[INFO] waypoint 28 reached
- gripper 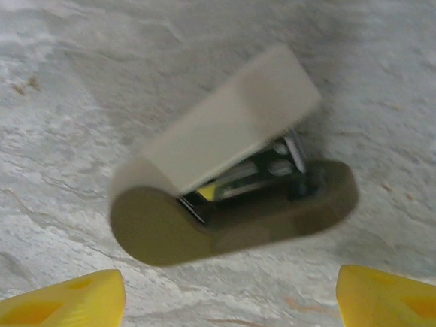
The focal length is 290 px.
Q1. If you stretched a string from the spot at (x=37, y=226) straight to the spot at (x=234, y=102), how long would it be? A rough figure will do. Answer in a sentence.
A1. Measured in 3D, the distance from the spot at (x=37, y=226) to the spot at (x=234, y=102) is 5 inches.

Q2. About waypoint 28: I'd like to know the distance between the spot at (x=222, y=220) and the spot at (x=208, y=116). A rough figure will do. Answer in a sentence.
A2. In the real scene, the spot at (x=222, y=220) and the spot at (x=208, y=116) are separated by 1 inch, point to point.

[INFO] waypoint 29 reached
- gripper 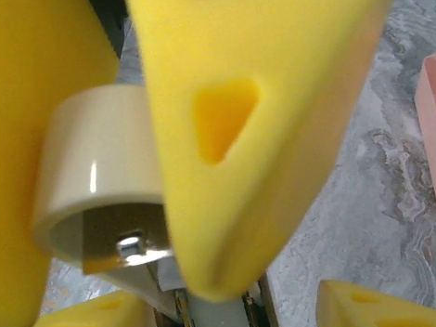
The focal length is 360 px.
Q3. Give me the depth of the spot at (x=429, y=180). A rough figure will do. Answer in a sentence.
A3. By my estimate, the spot at (x=429, y=180) is 12 inches from the camera.

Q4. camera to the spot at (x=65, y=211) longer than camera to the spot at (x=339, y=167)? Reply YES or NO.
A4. NO

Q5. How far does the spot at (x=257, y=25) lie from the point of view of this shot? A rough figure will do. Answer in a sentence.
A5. The distance from the camera to the spot at (x=257, y=25) is 1 inch.

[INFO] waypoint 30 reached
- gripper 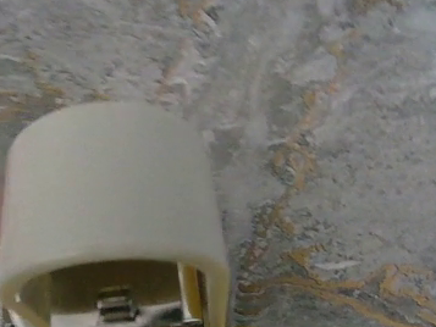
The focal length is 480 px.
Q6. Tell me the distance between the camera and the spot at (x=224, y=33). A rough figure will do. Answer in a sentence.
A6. The spot at (x=224, y=33) sits 5 inches from the camera.

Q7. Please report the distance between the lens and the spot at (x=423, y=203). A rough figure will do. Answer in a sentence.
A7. The depth of the spot at (x=423, y=203) is 5 inches.

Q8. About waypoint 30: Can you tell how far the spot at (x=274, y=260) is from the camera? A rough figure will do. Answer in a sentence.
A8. In camera coordinates, the spot at (x=274, y=260) has a depth of 5 inches.

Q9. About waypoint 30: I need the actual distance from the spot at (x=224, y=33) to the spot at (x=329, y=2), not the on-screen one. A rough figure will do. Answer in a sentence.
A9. The estimated distance from the spot at (x=329, y=2) to the spot at (x=224, y=33) is 1 inch.

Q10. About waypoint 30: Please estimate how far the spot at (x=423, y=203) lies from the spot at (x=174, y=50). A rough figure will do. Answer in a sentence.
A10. The Euclidean distance from the spot at (x=423, y=203) to the spot at (x=174, y=50) measures 3 inches.

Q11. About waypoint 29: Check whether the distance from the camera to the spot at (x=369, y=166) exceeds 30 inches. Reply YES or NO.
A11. NO

